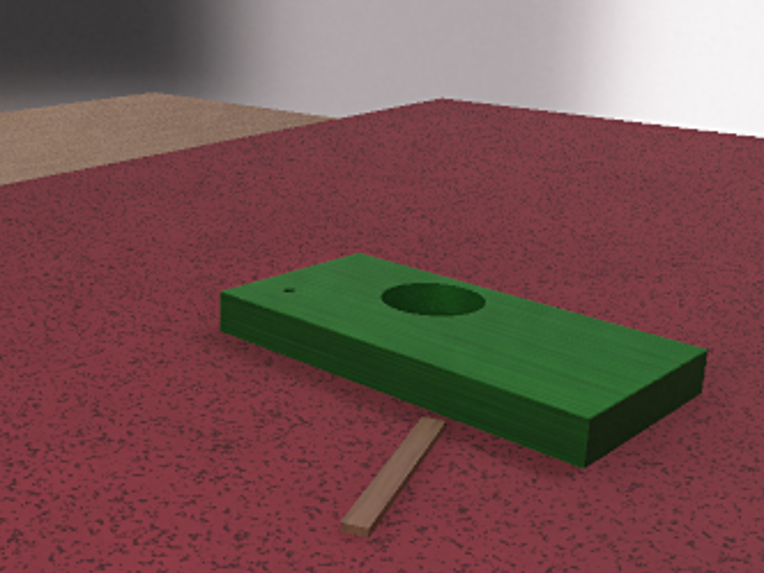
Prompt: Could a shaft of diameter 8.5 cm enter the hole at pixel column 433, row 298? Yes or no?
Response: No

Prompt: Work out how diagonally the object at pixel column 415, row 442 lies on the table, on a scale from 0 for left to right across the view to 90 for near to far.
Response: ~71°

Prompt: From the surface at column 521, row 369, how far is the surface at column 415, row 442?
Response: ~6.0 cm

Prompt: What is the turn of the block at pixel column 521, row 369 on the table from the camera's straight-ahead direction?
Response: ~50°

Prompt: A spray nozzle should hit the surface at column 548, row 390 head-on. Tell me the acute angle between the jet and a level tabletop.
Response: ~89°

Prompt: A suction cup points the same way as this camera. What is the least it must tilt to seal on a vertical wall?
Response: ~18°

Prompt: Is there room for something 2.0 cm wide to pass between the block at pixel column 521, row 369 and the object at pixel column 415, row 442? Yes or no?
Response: No

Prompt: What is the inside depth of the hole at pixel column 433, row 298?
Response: ~1.5 cm

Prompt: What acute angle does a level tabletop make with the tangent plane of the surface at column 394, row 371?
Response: ~90°

